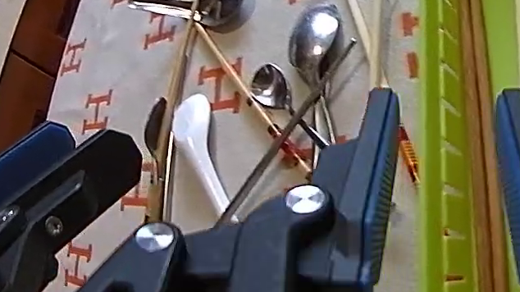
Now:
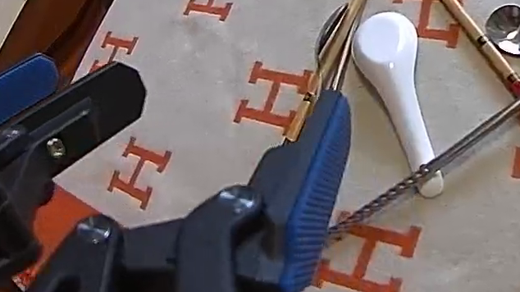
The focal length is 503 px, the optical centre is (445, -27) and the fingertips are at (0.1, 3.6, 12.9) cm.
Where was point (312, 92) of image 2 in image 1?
[157, 174]
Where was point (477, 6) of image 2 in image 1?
[249, 72]
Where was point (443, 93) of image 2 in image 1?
[233, 154]
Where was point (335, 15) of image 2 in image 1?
[158, 109]
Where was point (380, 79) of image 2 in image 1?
[187, 153]
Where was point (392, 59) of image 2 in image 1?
[190, 135]
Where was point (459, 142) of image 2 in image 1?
[240, 191]
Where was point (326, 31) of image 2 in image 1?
[156, 123]
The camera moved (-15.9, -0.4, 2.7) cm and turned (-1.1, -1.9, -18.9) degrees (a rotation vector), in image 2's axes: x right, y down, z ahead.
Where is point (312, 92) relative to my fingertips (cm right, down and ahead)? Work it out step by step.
Same point in image 1: (157, 174)
Lens distortion: too large to triangulate
Estimated depth ≈ 28.3 cm
Right of the camera ≈ -7.8 cm
Down from the camera ≈ 7.0 cm
From the fingertips = (right, down, depth) - fingertips = (-7.8, 7.0, 28.3) - (0.1, 3.6, 12.9) = (-7.9, 3.4, 15.4) cm
Between the fingers? no
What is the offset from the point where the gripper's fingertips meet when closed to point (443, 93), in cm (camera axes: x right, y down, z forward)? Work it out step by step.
Same point in image 1: (233, 154)
Lens distortion: too large to triangulate
Estimated depth ≈ 27.4 cm
Right of the camera ≈ -0.1 cm
Down from the camera ≈ 6.7 cm
From the fingertips = (right, down, depth) - fingertips = (-0.1, 6.7, 27.4) - (0.1, 3.6, 12.9) = (-0.2, 3.1, 14.5) cm
Between the fingers? no
